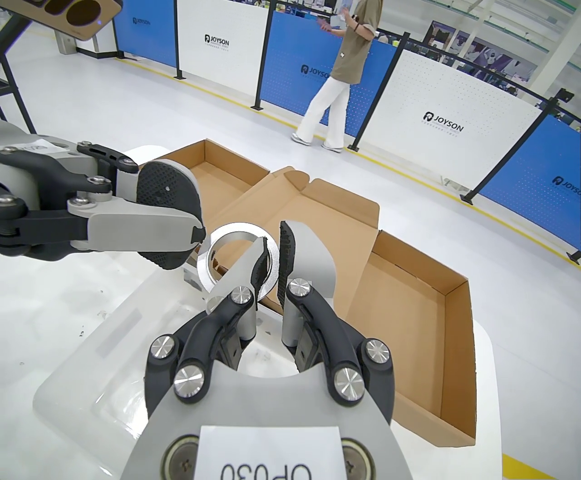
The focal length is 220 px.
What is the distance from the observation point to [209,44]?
272.5 centimetres

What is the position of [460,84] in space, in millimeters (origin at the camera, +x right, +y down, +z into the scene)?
(1815, -1486, 1949)

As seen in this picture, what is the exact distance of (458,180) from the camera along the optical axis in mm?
2464

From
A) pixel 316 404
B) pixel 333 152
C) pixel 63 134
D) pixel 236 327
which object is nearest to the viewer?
pixel 316 404

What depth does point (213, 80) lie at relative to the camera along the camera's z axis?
9.877 ft

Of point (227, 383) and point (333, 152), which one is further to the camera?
point (333, 152)

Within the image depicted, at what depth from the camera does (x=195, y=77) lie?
3.133m

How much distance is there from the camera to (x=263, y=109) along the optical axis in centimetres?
290.4

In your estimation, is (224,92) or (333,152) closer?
(333,152)

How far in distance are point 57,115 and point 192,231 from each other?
283.0 centimetres

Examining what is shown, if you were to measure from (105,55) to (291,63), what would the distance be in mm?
3047

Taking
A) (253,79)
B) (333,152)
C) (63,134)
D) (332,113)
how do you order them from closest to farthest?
(63,134) < (332,113) < (333,152) < (253,79)

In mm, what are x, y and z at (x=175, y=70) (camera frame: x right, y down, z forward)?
(-1520, -2502, 3207)

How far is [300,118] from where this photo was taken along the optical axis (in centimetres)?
286.8

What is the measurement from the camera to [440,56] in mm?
1952

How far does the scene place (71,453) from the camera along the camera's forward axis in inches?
8.55

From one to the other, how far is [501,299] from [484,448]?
6.020 feet

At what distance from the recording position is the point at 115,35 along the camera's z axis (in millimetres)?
3146

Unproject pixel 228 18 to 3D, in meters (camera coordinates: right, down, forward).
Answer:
(-0.565, -2.577, 2.449)

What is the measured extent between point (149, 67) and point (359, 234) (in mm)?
4262

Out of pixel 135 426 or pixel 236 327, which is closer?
pixel 236 327

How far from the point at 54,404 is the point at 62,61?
4631 mm

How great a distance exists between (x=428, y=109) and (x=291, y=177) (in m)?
2.568
